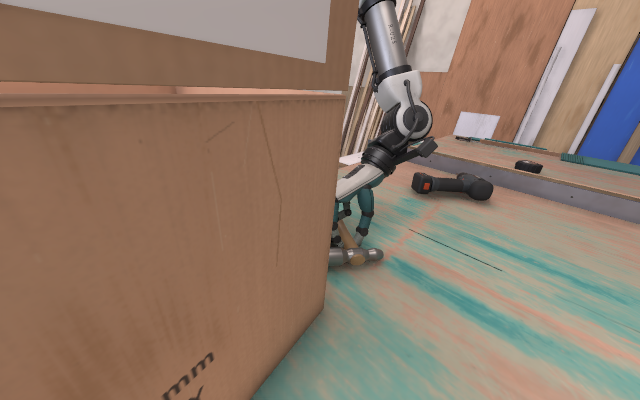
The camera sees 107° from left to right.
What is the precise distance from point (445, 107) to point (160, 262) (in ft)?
7.790

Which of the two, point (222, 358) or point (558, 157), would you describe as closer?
point (222, 358)

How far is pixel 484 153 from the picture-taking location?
1201mm

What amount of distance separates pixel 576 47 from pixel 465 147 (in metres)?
1.065

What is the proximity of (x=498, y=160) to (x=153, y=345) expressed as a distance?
53.26 inches

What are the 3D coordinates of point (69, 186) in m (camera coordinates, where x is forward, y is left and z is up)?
(0.075, 0.079, 0.004)

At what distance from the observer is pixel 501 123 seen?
1.787 m

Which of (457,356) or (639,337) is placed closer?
(457,356)

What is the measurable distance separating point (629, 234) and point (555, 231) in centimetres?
18.3

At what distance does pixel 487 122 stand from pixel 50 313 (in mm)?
2328

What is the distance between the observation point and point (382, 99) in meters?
0.433

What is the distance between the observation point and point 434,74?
2156mm

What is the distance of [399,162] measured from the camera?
40.1 centimetres

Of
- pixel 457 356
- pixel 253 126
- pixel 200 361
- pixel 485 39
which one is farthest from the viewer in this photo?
pixel 485 39

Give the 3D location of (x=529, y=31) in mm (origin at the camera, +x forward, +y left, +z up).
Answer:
(1635, -1444, 1161)

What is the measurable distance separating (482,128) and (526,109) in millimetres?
273

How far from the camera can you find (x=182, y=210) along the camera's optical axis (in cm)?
10.9

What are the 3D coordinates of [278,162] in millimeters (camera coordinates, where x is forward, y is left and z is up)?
(153, 27, 24)

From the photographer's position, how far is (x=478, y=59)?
72.37 inches

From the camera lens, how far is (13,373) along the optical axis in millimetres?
78

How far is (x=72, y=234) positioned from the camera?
79 millimetres

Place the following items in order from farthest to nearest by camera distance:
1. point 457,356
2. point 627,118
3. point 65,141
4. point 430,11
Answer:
point 430,11 → point 627,118 → point 457,356 → point 65,141

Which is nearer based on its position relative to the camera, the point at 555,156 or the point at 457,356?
the point at 457,356
